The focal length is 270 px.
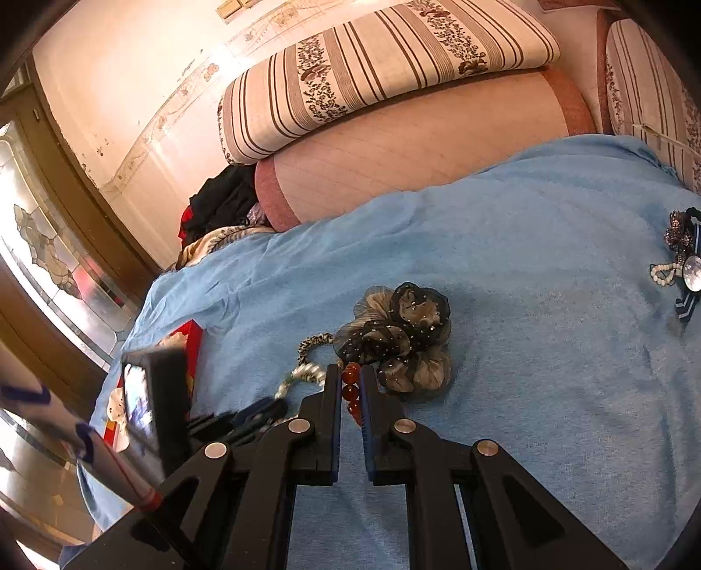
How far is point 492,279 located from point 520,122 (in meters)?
0.371

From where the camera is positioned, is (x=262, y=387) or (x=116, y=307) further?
(x=116, y=307)

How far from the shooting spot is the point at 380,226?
15.48 inches

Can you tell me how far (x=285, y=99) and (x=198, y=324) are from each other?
0.463 m

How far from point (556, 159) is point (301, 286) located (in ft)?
1.542

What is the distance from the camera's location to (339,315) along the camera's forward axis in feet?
0.971

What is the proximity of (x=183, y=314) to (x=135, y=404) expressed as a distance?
464mm

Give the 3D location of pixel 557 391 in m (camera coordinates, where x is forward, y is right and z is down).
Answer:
(0.140, 0.151, 0.063)

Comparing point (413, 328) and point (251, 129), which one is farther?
point (251, 129)

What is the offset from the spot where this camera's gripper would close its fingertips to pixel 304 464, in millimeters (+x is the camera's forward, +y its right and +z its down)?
(-64, -13, 9)

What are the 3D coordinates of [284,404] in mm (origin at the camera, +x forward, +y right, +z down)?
(248, -61, 100)

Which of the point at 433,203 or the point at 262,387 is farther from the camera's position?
the point at 433,203

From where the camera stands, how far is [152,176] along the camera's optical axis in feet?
2.740

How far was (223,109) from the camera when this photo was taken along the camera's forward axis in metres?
0.469

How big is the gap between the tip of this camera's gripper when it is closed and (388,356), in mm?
63

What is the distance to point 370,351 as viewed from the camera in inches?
7.40

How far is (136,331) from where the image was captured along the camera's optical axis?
2.127 feet

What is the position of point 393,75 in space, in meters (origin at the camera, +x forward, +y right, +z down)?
(0.322, 0.078, -0.377)

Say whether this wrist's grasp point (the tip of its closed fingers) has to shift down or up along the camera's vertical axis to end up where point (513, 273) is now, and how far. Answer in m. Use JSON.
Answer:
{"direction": "up", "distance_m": 0.066}

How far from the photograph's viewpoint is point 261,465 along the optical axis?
60 mm

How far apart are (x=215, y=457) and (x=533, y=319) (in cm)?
23.4

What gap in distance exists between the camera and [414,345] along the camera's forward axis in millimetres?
185

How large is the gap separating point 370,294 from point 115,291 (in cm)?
125.4

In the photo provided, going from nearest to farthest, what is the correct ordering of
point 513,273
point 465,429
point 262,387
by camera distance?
point 465,429 → point 513,273 → point 262,387

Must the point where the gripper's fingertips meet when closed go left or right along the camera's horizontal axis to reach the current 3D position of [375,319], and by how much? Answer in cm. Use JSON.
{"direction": "right", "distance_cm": 2.2}

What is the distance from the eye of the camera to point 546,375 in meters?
0.153

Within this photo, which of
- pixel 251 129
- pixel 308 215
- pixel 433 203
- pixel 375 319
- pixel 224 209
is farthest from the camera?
pixel 224 209
